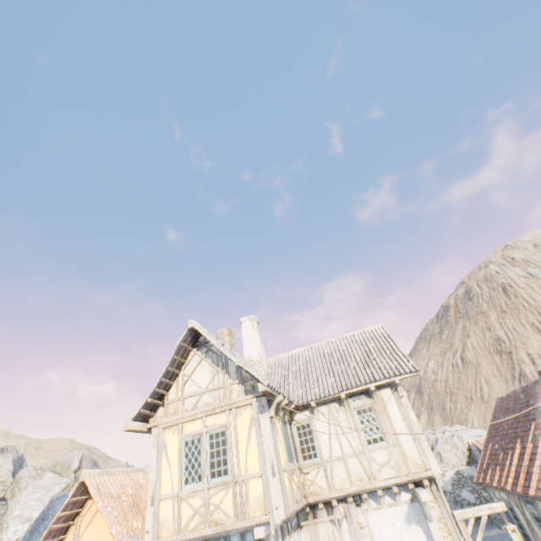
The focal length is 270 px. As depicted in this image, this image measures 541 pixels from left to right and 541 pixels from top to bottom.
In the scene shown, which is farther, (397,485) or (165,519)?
(397,485)

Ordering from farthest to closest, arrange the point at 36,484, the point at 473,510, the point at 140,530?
the point at 36,484, the point at 140,530, the point at 473,510

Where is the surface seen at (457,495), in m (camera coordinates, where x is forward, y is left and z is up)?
(20.31, -14.06, -16.92)

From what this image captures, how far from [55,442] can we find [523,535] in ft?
338

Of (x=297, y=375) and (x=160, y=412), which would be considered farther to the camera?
(x=297, y=375)

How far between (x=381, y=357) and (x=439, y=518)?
16.9 feet

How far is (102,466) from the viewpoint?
73.1m

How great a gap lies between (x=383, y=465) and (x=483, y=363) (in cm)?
6090

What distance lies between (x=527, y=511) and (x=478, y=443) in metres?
10.0

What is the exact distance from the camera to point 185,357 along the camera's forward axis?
10.2 m

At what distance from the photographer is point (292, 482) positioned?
8602 millimetres

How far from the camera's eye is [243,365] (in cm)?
866

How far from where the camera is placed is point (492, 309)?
64625 mm

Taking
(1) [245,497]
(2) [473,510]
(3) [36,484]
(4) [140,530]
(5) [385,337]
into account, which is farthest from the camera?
(3) [36,484]

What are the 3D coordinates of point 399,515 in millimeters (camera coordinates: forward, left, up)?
(8953, -4267, -8100)

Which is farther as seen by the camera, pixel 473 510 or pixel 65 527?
pixel 65 527

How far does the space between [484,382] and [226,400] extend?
6116 cm

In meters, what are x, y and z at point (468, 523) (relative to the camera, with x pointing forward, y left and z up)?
(8.40, -6.15, -7.86)

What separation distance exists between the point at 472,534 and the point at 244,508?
62.8 feet

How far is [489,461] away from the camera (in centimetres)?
1260

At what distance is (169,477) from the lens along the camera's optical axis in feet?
27.2

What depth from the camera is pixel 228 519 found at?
23.9 ft

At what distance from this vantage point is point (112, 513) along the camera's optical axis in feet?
30.3
